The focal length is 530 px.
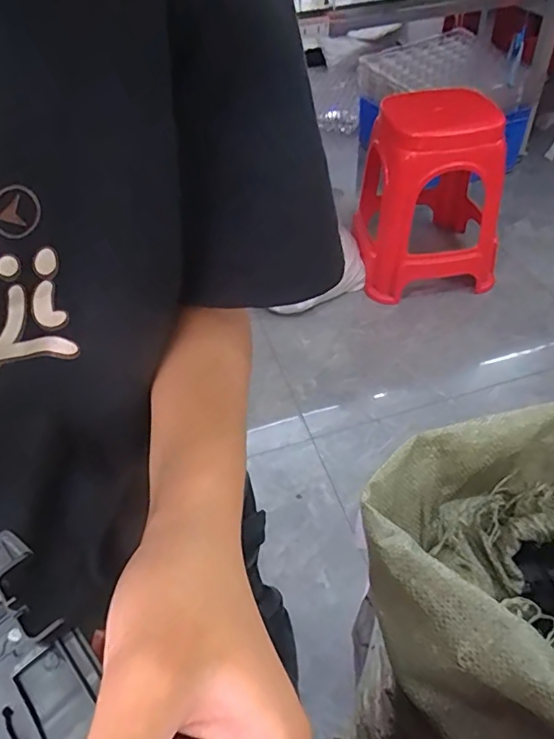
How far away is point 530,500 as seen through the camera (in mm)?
570

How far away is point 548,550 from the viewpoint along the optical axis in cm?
59.0

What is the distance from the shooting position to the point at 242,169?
24.2 cm

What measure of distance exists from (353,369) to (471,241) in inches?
25.43

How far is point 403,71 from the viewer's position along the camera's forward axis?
1.706 meters

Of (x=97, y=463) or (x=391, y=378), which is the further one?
(x=391, y=378)

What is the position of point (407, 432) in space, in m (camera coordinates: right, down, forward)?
(0.286, 0.138, 1.152)

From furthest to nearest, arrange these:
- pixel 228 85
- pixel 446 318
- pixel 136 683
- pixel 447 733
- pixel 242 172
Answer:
1. pixel 446 318
2. pixel 447 733
3. pixel 242 172
4. pixel 228 85
5. pixel 136 683

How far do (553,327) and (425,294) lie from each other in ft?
1.136

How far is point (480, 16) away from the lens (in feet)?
5.916

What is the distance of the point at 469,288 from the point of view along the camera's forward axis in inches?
58.84

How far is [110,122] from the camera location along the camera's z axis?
232 millimetres

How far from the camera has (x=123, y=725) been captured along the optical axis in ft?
0.404

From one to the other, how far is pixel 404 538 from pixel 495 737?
6.38 inches

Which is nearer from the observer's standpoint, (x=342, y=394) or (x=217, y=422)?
(x=217, y=422)

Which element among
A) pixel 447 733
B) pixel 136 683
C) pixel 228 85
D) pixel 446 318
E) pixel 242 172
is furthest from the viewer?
pixel 446 318

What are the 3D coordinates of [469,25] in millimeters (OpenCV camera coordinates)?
(669, -1198, 1830)

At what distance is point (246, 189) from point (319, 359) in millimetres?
1099

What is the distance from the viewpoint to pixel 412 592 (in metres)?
0.384

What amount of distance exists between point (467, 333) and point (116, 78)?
1.345 metres

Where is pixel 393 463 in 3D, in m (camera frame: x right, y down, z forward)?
(0.104, 0.083, 0.469)

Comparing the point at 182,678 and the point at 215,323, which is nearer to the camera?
the point at 182,678

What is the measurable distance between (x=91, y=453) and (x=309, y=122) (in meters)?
0.215
